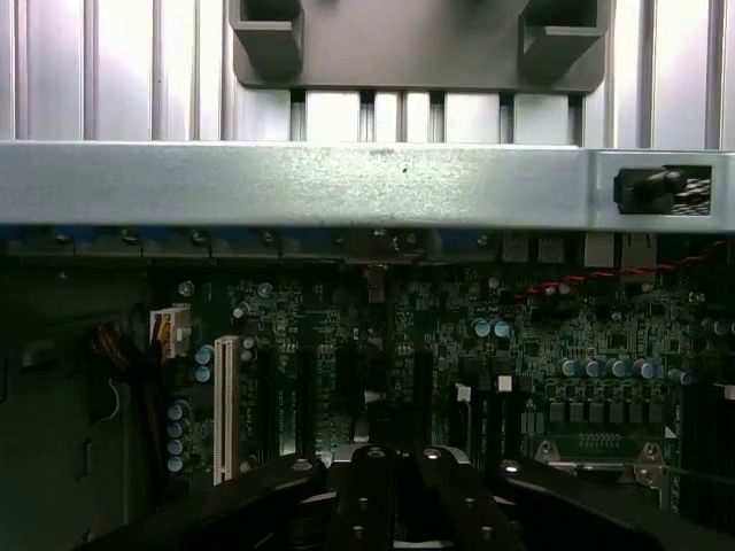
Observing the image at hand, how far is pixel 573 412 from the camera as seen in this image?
0.768ft

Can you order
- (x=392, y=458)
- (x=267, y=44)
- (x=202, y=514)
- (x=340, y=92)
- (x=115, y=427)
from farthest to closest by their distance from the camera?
(x=340, y=92), (x=267, y=44), (x=115, y=427), (x=392, y=458), (x=202, y=514)

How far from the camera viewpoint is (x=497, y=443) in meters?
0.237

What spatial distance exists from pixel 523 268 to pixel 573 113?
0.100 m

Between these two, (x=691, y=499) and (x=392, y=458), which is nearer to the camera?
(x=392, y=458)

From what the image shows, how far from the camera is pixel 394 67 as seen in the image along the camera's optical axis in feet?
0.827

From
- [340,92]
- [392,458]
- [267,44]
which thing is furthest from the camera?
[340,92]

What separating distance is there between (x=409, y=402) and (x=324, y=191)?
17.3 centimetres

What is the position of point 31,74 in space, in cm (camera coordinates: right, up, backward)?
(-19.3, 11.9, -25.7)

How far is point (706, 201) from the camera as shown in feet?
0.294

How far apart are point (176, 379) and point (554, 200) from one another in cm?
21.6

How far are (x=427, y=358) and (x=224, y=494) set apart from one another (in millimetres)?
160

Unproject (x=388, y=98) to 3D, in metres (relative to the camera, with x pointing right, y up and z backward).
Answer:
(0.013, 0.105, -0.258)

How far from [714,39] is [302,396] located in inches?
12.11

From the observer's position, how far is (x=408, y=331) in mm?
239

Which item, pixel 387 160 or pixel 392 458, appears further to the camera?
pixel 392 458

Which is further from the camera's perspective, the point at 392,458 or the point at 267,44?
the point at 267,44

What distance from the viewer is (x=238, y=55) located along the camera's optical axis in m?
0.254

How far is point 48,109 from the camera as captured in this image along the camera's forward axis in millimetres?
257

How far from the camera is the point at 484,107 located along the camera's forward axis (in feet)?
0.843

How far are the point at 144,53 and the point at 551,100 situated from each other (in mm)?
236

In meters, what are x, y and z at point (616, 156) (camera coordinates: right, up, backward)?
(0.050, 0.025, -0.089)

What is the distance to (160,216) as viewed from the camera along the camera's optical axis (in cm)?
8.9
